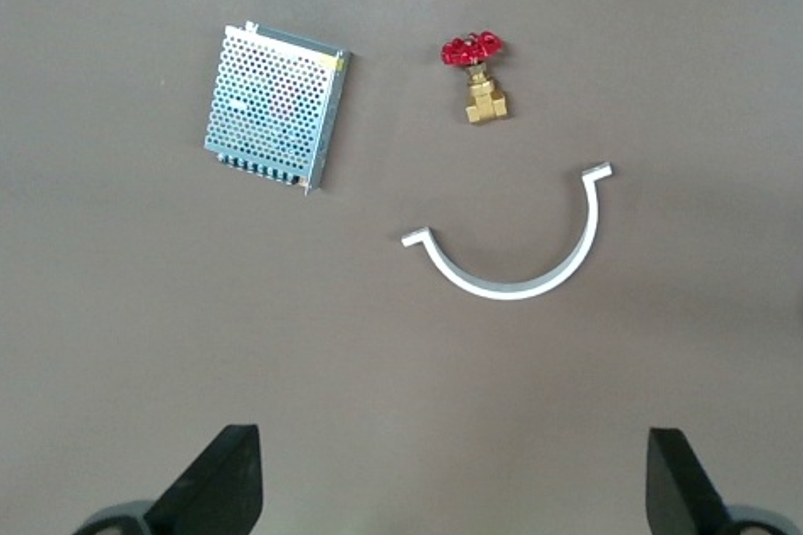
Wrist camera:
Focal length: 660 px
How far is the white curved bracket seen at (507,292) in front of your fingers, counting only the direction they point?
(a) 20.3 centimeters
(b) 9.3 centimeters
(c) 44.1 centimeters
c
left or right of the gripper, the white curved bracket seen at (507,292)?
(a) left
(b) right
b
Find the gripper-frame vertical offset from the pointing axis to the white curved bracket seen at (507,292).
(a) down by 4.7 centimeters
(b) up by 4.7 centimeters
a
